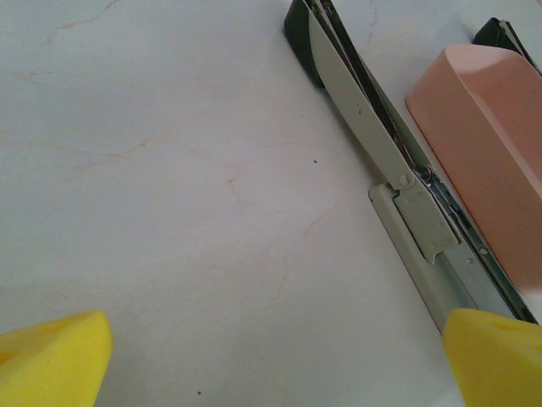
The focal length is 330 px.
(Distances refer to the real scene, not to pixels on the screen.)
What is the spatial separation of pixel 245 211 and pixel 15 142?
93 millimetres

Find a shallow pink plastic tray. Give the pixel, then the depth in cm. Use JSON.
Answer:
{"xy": [491, 144], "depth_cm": 20.1}

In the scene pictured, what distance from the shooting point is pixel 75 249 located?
0.117m

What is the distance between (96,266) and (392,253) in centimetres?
14.2

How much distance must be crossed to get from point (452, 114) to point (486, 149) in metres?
0.032

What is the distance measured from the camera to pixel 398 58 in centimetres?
28.0

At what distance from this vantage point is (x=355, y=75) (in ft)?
0.632

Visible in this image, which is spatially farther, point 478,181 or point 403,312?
point 478,181

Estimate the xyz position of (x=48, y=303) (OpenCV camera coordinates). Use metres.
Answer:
(-0.073, 0.033, 0.107)

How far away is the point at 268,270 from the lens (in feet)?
0.475

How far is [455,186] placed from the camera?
233 mm

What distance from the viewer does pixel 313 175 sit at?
18.1cm

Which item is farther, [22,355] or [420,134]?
[420,134]

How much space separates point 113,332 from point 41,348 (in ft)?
0.143

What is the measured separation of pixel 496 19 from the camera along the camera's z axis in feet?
1.155

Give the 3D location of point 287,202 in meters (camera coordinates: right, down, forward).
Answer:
(0.008, 0.000, 0.165)

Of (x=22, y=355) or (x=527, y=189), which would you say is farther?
(x=527, y=189)

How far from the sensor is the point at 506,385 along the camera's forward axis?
0.232 feet
